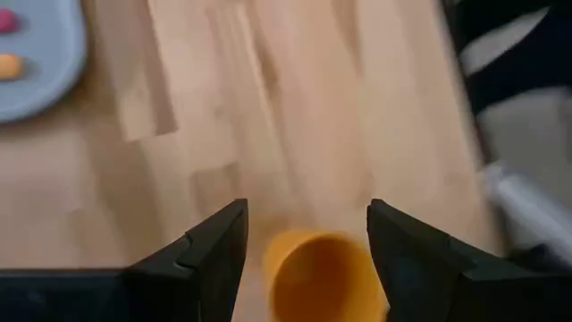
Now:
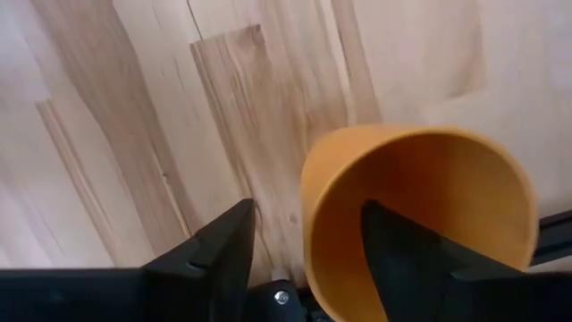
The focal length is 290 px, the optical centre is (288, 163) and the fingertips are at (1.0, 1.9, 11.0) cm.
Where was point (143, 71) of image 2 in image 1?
[157, 186]
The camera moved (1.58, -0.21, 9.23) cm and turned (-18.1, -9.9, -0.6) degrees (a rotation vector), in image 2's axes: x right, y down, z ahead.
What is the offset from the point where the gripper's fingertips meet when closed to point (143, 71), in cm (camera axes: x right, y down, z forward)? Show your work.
Match in image 1: (157, 186)
Lens distortion: small
Corrected for the turn = (157, 186) rotated by (18.1, 9.9, 0.6) degrees = (212, 93)
Disparity in x = 212 − 143 = 69 px
Pixels from centre = 212 − 288 = -76 px
Depth = (focal length × move right − pixels from centre × move ahead) / disparity = (290 × 1.58 − (-76) × 9.23) / 69 = (458.2 − (-701.48)) / 69 = 1159.68 / 69 = 16.8 cm
Right of the camera = (x − centre x) × depth / focal length = (143 − 288) × 16.8 / 290 = -8.4 cm
Down from the camera = (y − centre y) × depth / focal length = (71 − 163) × 16.8 / 290 = -5.3 cm
From the fingertips = (right, down, depth) − fingertips = (-8.4, -5.3, 16.8) − (1.0, 1.9, 11.0) = (-9.4, -7.2, 5.8) cm
If I closed now, would that point be between the fingertips? no
